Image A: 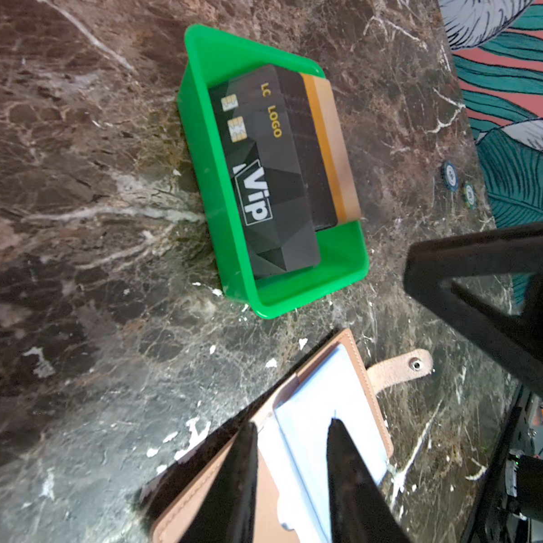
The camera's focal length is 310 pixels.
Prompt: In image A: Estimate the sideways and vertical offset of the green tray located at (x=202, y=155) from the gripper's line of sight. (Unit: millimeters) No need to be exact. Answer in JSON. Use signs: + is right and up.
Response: {"right_mm": -41, "up_mm": 64}

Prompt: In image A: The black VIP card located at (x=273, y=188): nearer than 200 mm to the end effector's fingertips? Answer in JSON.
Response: {"answer": true}

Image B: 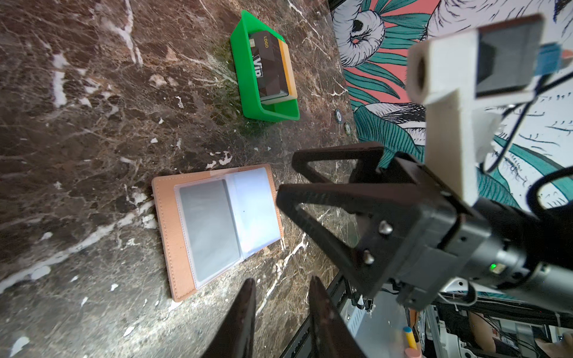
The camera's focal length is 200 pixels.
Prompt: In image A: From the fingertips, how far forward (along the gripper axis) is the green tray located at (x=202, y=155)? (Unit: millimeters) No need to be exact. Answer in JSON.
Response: {"answer_mm": 97}

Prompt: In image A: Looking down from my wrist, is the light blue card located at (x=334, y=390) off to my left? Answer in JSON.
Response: {"answer": false}

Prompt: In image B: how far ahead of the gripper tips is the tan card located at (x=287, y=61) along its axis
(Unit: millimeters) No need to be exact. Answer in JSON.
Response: {"answer_mm": 293}

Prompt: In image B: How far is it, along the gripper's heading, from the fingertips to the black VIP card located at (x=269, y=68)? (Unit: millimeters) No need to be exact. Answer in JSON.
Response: {"answer_mm": 251}

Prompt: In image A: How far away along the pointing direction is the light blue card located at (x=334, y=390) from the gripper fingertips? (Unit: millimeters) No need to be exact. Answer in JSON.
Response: {"answer_mm": 86}

